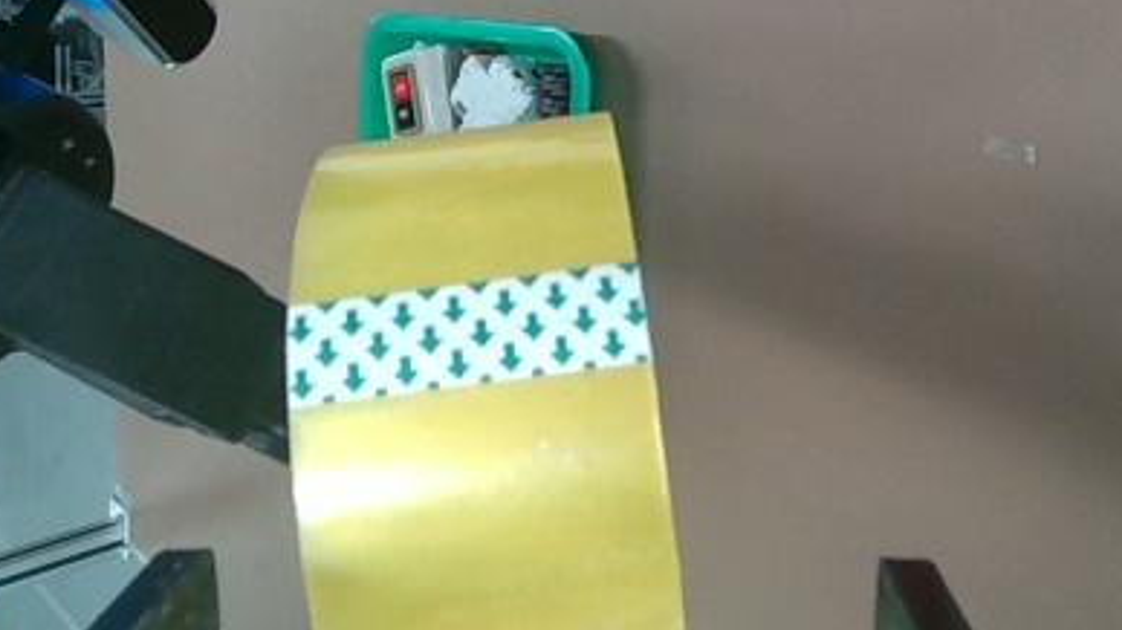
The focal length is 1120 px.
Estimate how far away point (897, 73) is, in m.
0.630
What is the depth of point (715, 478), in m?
0.754
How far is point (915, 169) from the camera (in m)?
0.629
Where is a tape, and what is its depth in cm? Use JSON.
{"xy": [487, 460], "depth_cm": 14.9}
